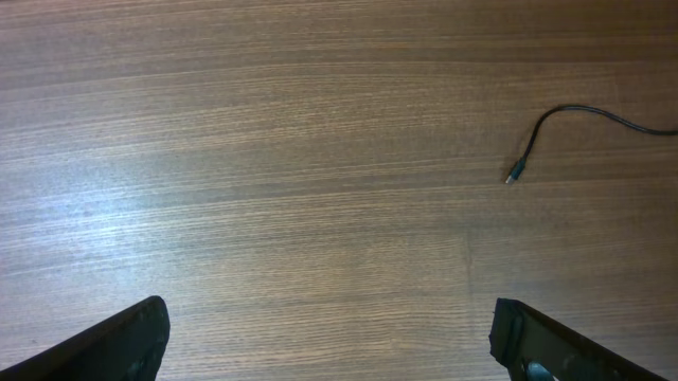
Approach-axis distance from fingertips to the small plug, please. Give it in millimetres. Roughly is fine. About 231 millimetres.
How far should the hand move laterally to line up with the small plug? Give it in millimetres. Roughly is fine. Right by 172 millimetres.
